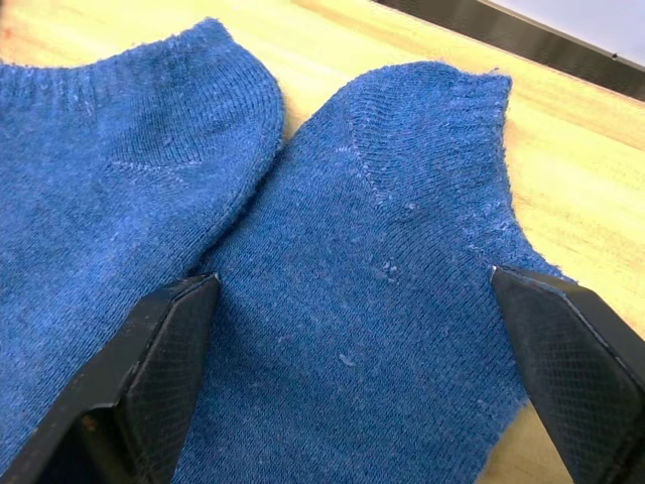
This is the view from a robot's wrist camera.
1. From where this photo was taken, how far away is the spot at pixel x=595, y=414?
Roughly 6.5 centimeters.
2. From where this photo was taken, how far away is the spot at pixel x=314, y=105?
Roughly 11.3 centimeters.
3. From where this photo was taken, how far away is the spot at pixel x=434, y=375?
Roughly 9.5 centimeters.
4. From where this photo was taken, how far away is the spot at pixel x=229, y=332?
Roughly 9.6 centimeters.
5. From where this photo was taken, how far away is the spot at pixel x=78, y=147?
Roughly 10.9 centimeters.
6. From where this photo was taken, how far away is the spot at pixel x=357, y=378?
Roughly 9.6 centimeters.
